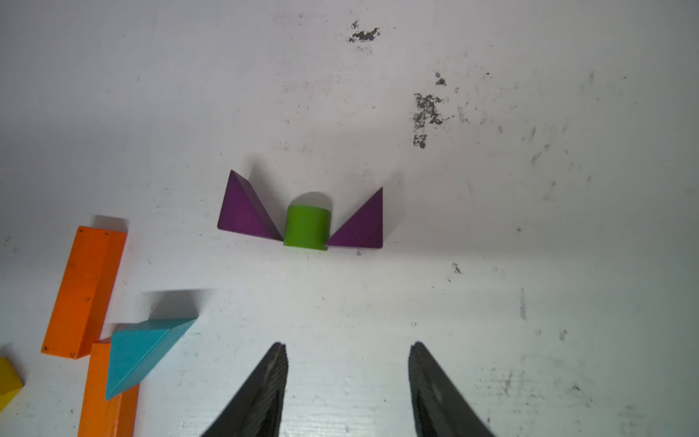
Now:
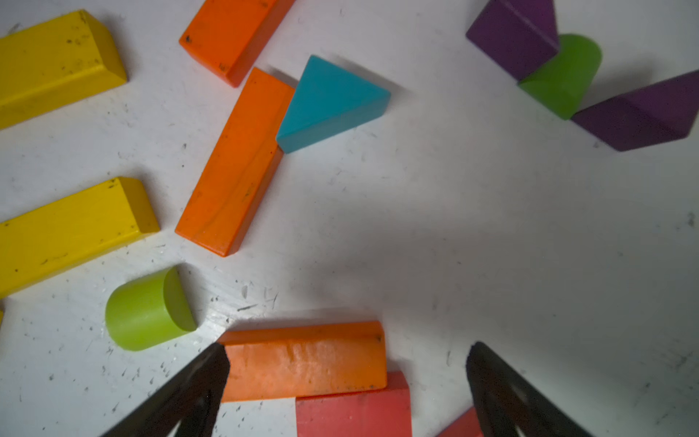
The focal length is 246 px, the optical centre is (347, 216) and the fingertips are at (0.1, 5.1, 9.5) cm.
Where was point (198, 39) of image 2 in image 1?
[52, 345]
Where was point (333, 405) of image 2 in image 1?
out of view
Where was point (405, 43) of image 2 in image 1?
[198, 258]
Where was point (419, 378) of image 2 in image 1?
out of view
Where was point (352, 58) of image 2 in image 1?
[165, 288]
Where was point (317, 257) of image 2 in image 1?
out of view
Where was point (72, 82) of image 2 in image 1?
out of view
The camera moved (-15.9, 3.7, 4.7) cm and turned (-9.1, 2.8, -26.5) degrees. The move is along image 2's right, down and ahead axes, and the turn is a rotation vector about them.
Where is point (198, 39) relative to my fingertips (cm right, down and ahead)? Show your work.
Same point in image 1: (52, 345)
Lens distortion: small
Corrected for the turn = (52, 345) rotated by (9.1, -2.8, 26.5) degrees = (10, 157)
Shift in x = 10 - 198 = -188 px
Pixels from centre = 10 - 347 = -337 px
Depth = (focal length · move right - pixels from centre · move ahead) / shift = (246 · (-15.9) - (-337) · 4.7) / (-188) = (-3911.4 - (-1583.9)) / (-188) = -2327.5 / (-188) = 12.4 cm
Right of the camera ≈ -7.5 cm
Down from the camera ≈ -8.4 cm
Offset = (right, down, depth) - fingertips = (-7.5, -8.4, 12.4) - (0.1, 5.1, 9.5) = (-7.6, -13.5, 2.9) cm
Between the fingers? no
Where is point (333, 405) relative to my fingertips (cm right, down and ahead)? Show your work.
Same point in image 1: out of view, so can't triangulate
Estimated depth ≈ 12.9 cm
Right of the camera ≈ -0.7 cm
Down from the camera ≈ 9.3 cm
Offset = (right, down, depth) - fingertips = (-0.7, 9.3, 12.9) - (0.1, 5.1, 9.5) = (-0.8, 4.2, 3.4) cm
Between the fingers? no
